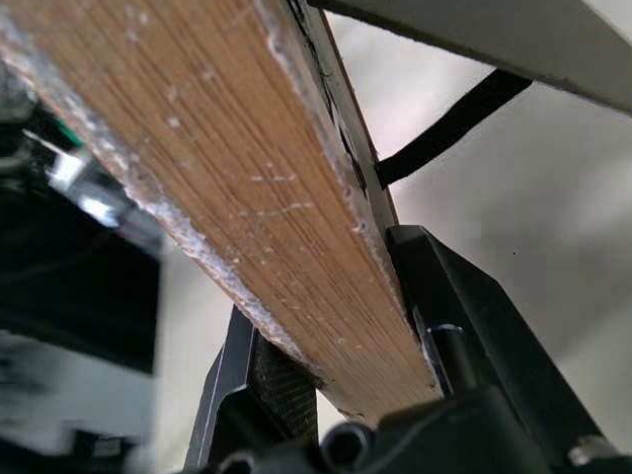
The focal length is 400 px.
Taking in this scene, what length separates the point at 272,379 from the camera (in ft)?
0.221

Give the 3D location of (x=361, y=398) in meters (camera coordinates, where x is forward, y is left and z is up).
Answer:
(0.080, -0.009, -0.032)

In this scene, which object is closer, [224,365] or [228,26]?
[228,26]

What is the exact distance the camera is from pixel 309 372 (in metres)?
0.073

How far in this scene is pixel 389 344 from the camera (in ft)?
0.219

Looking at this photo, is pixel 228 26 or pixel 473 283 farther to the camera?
pixel 473 283

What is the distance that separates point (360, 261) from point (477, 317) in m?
0.021

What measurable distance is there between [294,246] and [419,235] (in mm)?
33

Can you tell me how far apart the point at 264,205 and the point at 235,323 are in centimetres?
3.0

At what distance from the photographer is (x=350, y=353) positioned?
68mm

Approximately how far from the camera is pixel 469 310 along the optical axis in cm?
6.2

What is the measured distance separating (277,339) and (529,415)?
1.66 inches

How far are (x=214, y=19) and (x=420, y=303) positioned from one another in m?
0.050

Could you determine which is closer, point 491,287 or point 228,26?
point 228,26

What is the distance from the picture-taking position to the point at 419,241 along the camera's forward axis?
0.077 meters

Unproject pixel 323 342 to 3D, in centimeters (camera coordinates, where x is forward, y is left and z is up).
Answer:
(6.6, -0.1, -1.7)

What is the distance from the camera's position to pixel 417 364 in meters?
0.071

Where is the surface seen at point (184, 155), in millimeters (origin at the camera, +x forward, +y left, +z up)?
(57, 19, 12)

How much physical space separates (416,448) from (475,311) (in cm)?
2.2

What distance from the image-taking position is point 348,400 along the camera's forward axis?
3.16 inches

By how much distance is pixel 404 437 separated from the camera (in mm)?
55
